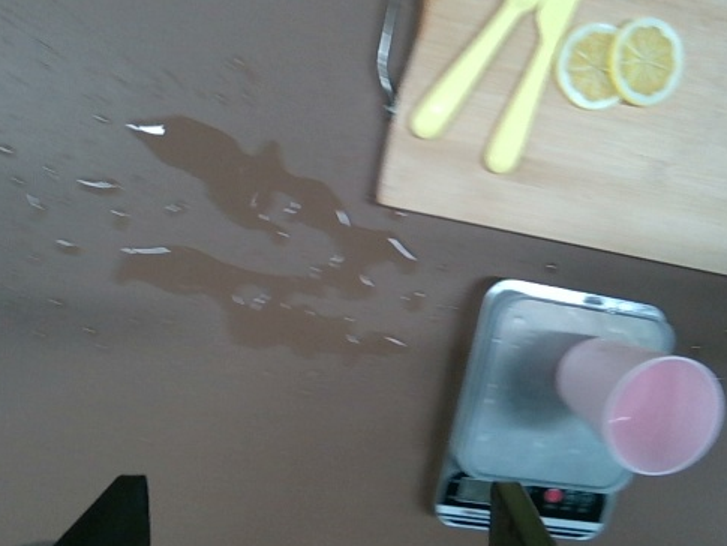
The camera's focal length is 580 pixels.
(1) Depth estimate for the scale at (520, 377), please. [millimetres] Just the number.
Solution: 423
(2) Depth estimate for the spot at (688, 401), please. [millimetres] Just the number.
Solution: 352
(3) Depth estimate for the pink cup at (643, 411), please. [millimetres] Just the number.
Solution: 353
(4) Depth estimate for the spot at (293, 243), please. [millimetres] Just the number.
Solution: 426
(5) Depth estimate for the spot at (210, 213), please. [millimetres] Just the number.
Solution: 415
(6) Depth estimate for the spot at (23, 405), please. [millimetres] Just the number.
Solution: 421
